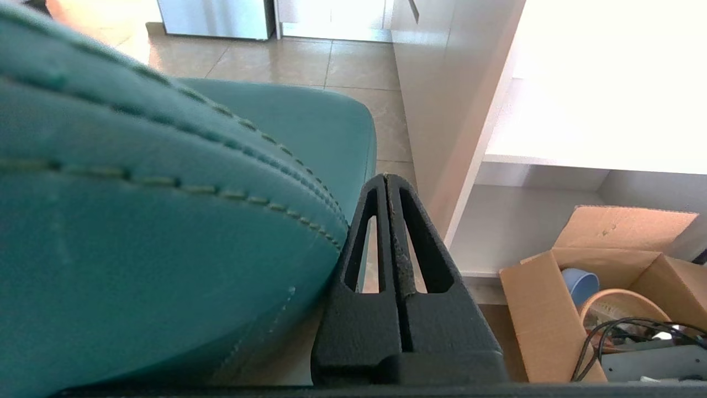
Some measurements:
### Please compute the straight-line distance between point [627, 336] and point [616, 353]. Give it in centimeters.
12.1

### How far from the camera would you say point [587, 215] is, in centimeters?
72.6

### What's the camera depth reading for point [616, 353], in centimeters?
64.6

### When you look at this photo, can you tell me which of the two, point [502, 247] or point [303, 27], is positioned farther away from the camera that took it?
point [303, 27]

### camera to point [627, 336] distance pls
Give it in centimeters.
73.2

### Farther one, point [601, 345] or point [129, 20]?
point [129, 20]

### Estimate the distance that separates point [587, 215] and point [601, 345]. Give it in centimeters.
25.1

